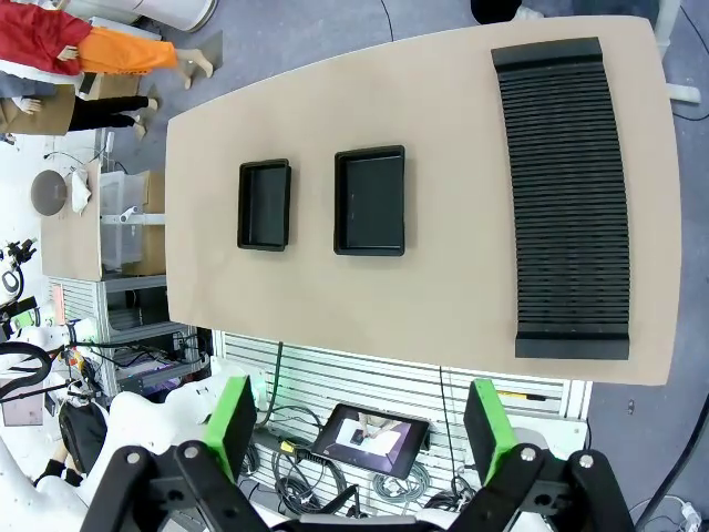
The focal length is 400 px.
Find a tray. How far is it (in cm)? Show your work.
Location: (368, 174)
Opposite edges: (335, 200), (403, 200)
Span in pixels = 403 - 335 = 68 px
Actual span: about 12.8 cm
Distance from the camera = focal length * actual span / span in pixels = 400 * 12.8 / 68 = 75.3 cm
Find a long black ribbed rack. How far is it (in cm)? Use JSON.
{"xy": [559, 119], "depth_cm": 51.5}
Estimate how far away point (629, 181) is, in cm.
48.5
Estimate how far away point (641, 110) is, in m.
0.46
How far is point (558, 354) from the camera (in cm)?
52.8
